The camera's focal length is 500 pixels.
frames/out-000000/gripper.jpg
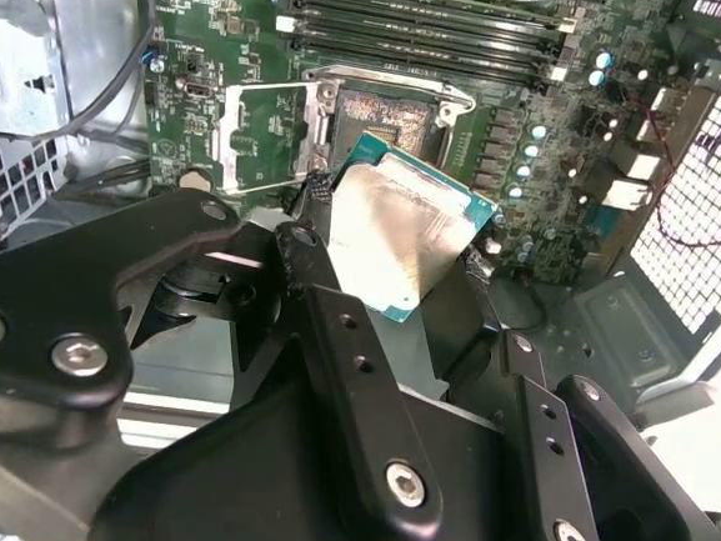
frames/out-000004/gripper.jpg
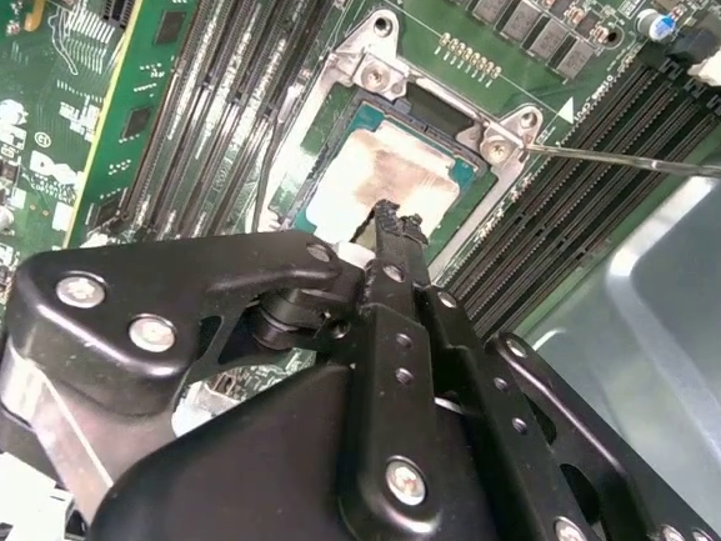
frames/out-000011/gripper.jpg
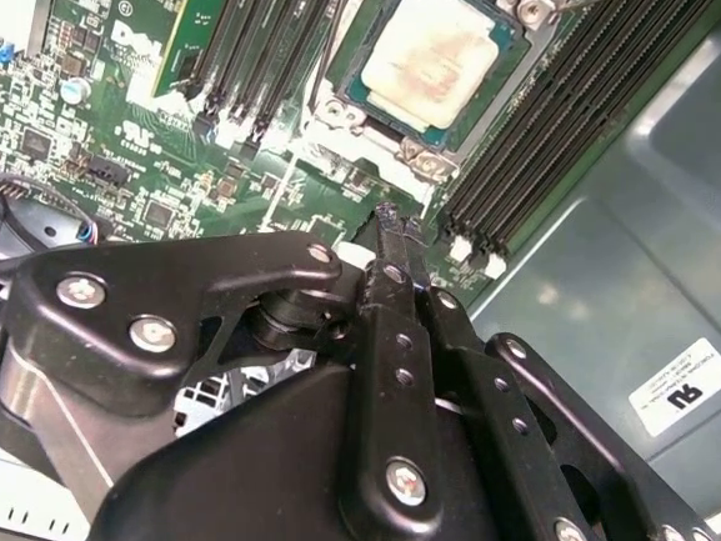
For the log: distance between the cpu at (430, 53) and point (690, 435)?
roughly 15.4 centimeters

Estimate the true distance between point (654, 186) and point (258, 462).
roughly 18.8 centimeters

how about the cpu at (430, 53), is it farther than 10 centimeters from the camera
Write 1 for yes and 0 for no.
1

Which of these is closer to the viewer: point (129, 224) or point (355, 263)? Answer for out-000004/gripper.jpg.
point (355, 263)

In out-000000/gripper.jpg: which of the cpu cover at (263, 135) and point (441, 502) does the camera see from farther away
the cpu cover at (263, 135)

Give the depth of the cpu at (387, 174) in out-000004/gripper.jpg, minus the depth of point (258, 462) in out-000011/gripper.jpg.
10.3 centimeters

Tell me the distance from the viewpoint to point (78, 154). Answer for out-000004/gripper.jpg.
roughly 16.9 centimeters

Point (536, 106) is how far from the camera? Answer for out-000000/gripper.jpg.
roughly 29.3 centimeters

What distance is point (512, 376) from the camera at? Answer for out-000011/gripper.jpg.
roughly 10.0 centimeters

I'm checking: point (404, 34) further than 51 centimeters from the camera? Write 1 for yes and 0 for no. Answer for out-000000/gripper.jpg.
0

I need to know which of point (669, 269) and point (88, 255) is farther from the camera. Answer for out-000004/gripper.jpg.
point (669, 269)

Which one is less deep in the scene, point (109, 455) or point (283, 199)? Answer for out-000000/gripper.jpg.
point (109, 455)

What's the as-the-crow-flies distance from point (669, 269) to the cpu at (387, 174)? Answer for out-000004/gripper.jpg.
roughly 10.3 centimeters

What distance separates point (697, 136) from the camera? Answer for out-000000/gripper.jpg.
roughly 26.5 centimeters

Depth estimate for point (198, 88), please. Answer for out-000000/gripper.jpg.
roughly 27.6 centimeters

